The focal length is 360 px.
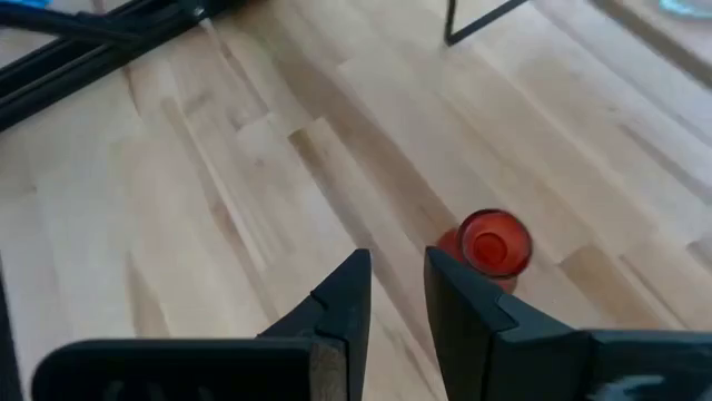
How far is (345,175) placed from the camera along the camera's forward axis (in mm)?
355

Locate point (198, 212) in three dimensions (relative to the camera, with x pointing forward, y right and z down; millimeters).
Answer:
(361, -166, 11)

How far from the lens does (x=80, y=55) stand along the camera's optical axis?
17.44 inches

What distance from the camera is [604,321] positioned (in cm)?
28.0

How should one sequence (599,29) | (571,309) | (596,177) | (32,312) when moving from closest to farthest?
(571,309) < (596,177) < (32,312) < (599,29)

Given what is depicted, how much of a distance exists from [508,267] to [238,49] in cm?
39.7

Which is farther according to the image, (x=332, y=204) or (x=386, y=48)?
(x=386, y=48)

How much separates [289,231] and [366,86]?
17.7 centimetres

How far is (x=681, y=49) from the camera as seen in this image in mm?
358

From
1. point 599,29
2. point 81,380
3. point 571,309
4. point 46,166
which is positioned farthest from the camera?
point 46,166

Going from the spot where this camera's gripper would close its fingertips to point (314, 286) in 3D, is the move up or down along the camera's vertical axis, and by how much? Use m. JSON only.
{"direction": "down", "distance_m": 0.057}

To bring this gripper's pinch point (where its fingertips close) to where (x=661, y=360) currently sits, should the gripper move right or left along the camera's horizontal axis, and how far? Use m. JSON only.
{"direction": "right", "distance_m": 0.018}

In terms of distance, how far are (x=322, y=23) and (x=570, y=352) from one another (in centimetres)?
46.1

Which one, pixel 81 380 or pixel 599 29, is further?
pixel 599 29

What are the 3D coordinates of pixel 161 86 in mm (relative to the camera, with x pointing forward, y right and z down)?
(429, -243, -138)

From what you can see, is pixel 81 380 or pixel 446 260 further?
pixel 446 260

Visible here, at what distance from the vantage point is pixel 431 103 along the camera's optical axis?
14.67 inches

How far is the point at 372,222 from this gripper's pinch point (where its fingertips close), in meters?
0.225

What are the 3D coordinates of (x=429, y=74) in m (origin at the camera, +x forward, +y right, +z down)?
(0.386, 0.072, -0.137)

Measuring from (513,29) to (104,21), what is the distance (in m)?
0.467

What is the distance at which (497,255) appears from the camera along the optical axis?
21.2 centimetres

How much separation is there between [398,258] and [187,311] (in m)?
0.198

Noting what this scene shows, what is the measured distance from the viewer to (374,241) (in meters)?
0.327

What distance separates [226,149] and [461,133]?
24.5 cm

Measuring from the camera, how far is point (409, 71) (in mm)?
391

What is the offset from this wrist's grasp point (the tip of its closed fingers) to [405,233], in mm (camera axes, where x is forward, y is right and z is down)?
(217, 28, 11)

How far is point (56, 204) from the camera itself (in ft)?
1.268
